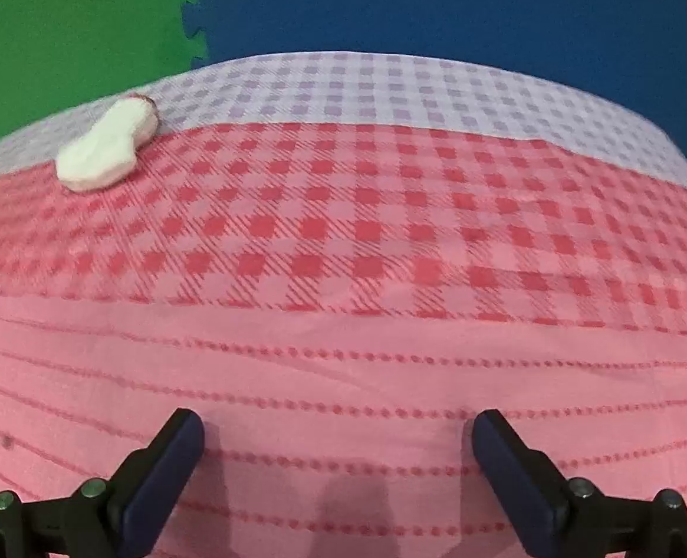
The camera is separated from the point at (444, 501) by 99 millimetres.
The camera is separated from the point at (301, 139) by 230 millimetres.
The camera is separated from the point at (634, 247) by 167 millimetres.
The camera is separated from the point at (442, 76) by 292 millimetres.
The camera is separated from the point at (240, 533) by 94 millimetres.
